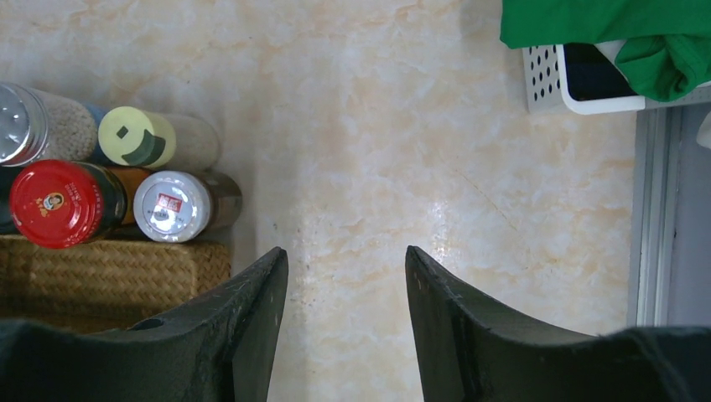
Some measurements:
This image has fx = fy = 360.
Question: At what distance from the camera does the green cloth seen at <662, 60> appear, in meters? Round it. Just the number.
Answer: 0.26

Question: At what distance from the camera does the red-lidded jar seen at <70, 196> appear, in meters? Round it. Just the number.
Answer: 0.26

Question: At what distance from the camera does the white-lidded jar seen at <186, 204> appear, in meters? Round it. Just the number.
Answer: 0.30

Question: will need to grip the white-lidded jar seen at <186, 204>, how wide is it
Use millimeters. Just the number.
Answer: 55

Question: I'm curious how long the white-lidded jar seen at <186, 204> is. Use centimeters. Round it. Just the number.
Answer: 10

